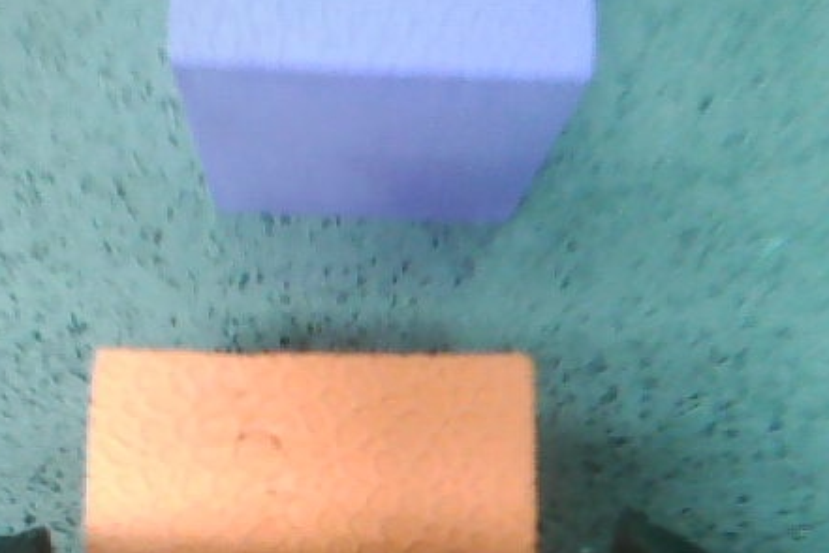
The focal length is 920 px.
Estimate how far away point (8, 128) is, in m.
0.196
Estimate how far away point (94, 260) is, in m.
0.191
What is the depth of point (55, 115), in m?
0.196
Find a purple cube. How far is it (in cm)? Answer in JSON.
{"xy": [410, 93], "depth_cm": 13.8}
